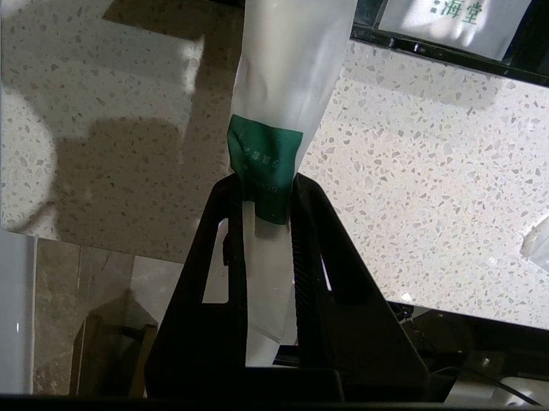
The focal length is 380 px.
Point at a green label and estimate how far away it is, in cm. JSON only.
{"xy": [263, 146], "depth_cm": 11.9}
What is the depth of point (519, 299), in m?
0.281
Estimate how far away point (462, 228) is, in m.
0.256
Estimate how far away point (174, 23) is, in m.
0.199
